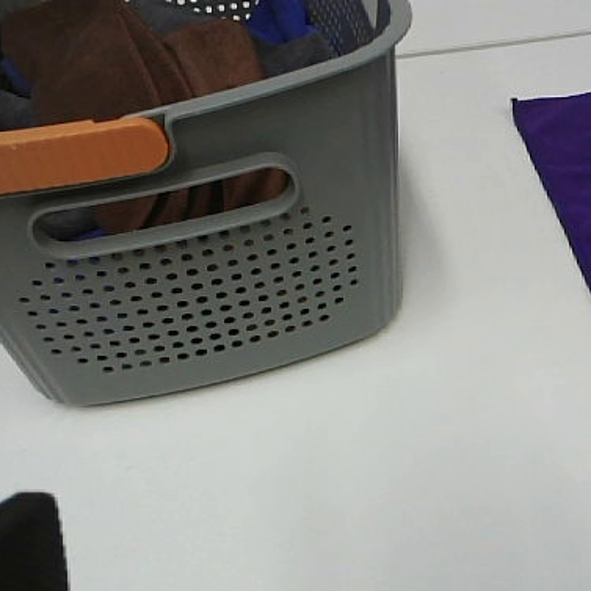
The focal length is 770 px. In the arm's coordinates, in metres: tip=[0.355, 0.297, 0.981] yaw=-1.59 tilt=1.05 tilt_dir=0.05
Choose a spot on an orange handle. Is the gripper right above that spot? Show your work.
Orange handle: pixel (18, 155)
Going straight down, the gripper lands: below the image
Offset right in the image ≈ -0.148 m
Offset up in the image ≈ 0.199 m
Image right, in the arm's axes = (cos(yaw), sin(yaw)) = (cos(-1.59), sin(-1.59)) = (-0.019, -1.000)
Image up, in the arm's axes = (-sin(yaw), cos(yaw)) = (1.000, -0.019)
Move = offset right * image right + offset up * image up = -0.148 * (-0.019, -1.000) + 0.199 * (1.000, -0.019) = (0.202, 0.144) m
Goal = tip + move = (0.355, 0.297) + (0.202, 0.144) = (0.557, 0.441) m
Length of the move = sqrt(0.202^2 + 0.144^2) = 0.248 m
Lined up (within 0.02 m)? 0.248 >= 0.02, so no
